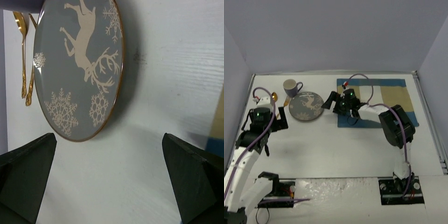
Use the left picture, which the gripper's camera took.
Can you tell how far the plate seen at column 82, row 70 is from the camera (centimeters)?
The plate seen at column 82, row 70 sits about 24.7 centimeters away.
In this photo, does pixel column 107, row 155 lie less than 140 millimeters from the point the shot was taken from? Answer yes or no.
No.
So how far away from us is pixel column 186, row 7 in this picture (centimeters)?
I'd estimate 14.7 centimeters.
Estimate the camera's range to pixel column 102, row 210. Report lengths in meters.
That's 0.255 meters.
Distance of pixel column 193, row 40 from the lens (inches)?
5.8 inches or so.
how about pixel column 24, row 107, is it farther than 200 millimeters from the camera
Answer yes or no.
Yes.
